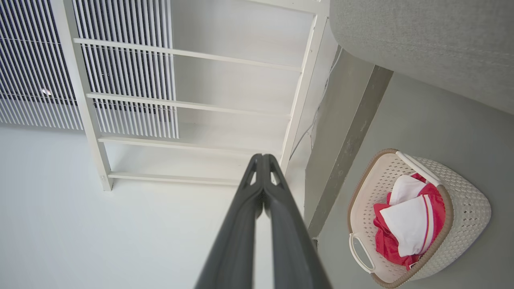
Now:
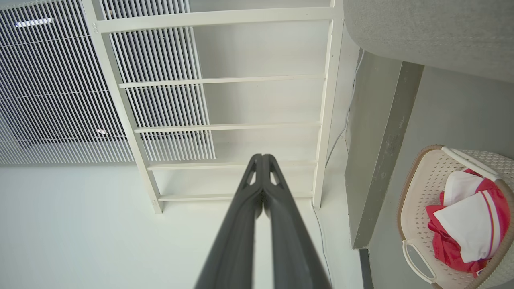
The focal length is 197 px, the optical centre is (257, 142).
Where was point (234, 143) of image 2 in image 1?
[200, 124]
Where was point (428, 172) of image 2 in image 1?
[380, 173]
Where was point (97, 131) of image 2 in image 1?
[41, 89]
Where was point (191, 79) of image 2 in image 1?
[160, 47]
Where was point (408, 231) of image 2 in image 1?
[355, 225]
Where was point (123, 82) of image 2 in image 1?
[79, 36]
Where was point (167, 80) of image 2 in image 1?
[132, 43]
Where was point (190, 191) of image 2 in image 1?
[147, 170]
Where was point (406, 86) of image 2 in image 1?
[373, 92]
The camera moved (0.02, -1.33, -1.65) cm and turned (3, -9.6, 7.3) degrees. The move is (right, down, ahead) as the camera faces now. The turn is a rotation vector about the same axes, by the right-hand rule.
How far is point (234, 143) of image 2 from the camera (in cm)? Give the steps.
In image 1: (200, 124)
Lens distortion: small
Corrected for the turn = (200, 124) rotated by (-3, 9.6, -7.3) degrees = (233, 140)
Parallax in y = 140 - 143 = -3 px, too small to triangulate
Estimated depth: about 115.3 cm
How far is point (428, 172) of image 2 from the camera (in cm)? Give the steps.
In image 1: (380, 173)
Lens distortion: small
Corrected for the turn = (380, 173) rotated by (-3, 9.6, -7.3) degrees = (437, 168)
Parallax in x = 437 - 428 = 9 px, too small to triangulate
Estimated depth: about 45.3 cm
